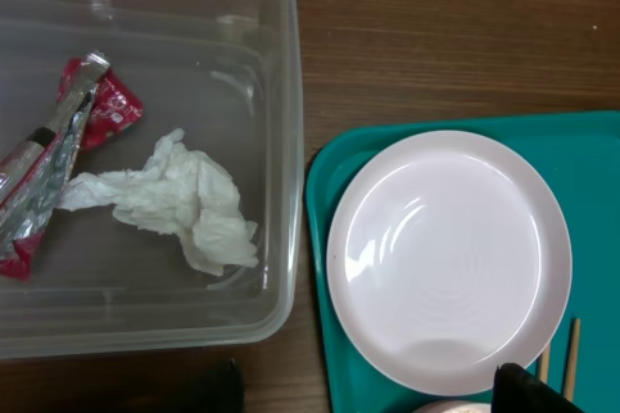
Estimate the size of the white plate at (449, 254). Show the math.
Actual span ~ 18.5 cm
Edge pixels: (449, 131), (449, 394)
Span in the image = 394 - 131 = 263 px
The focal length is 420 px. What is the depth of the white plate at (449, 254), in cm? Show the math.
Depth = focal length * actual span / span in the image = 420 * 18.5 / 263 = 29.5 cm
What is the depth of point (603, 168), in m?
0.356
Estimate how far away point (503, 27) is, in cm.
34.5
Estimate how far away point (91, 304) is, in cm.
25.4
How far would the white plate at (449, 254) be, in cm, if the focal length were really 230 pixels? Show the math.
Depth = focal length * actual span / span in the image = 230 * 18.5 / 263 = 16.2 cm
